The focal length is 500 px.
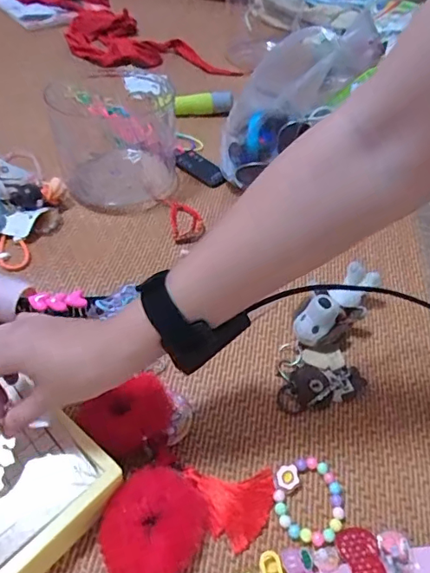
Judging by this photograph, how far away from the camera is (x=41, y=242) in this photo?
609mm

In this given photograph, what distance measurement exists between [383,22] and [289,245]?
58.6 centimetres

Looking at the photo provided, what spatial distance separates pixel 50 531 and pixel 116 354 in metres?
0.133

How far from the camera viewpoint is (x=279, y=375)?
0.492 m

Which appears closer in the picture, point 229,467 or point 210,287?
point 210,287

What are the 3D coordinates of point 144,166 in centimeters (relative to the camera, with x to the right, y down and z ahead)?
(-10.8, -18.5, 75.2)

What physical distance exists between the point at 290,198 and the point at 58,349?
18.9 cm

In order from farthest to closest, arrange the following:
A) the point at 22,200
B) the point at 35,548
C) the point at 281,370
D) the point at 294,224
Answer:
1. the point at 22,200
2. the point at 281,370
3. the point at 35,548
4. the point at 294,224

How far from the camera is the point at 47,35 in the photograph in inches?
41.17

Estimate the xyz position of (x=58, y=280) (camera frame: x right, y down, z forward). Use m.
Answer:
(-0.176, -0.008, 0.566)

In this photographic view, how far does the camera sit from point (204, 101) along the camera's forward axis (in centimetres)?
83.8

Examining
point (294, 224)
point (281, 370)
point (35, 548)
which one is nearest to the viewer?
point (294, 224)

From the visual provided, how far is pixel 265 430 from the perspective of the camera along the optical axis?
45.8cm

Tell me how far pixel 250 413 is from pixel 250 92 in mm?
434

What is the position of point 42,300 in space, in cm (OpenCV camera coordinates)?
(-17.2, 1.3, 50.1)

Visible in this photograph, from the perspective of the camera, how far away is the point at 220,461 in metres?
0.436

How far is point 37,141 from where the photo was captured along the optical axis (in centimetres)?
74.3

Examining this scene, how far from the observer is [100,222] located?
65.2 centimetres

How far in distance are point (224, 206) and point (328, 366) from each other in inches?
10.96

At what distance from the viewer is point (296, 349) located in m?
0.512

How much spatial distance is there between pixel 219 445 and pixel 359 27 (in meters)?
0.695

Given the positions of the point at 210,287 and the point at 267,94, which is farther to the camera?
the point at 267,94

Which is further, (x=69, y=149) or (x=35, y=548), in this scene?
(x=69, y=149)
